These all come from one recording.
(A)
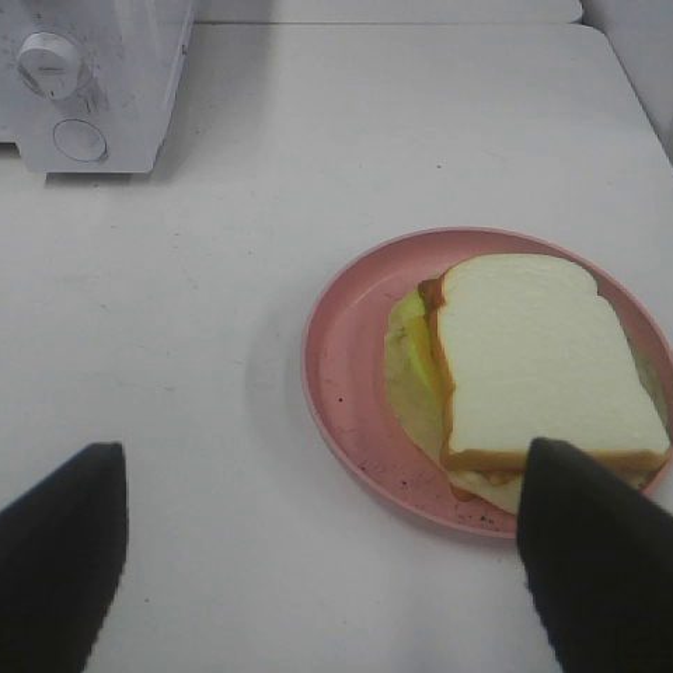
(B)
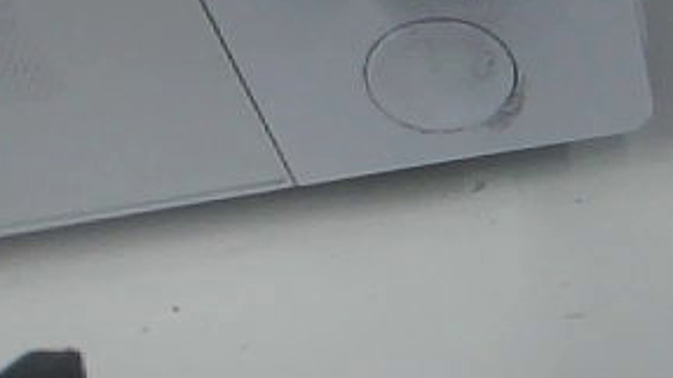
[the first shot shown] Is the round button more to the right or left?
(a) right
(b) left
b
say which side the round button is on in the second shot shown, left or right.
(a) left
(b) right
b
